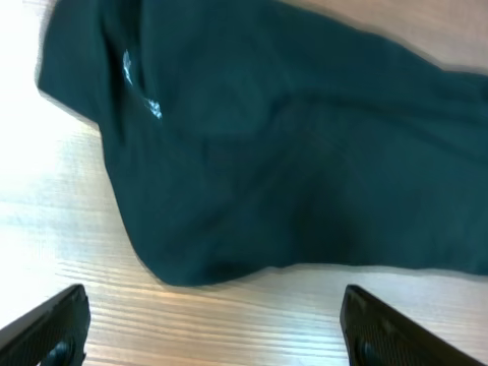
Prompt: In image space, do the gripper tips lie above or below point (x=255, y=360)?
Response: Above.

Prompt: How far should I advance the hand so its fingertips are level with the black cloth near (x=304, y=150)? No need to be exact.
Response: 26 cm.

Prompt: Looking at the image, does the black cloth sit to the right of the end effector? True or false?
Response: True.

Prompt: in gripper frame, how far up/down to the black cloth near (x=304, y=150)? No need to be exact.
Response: Down by 5 cm.

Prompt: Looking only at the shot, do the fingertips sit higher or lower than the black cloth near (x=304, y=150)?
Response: Lower.

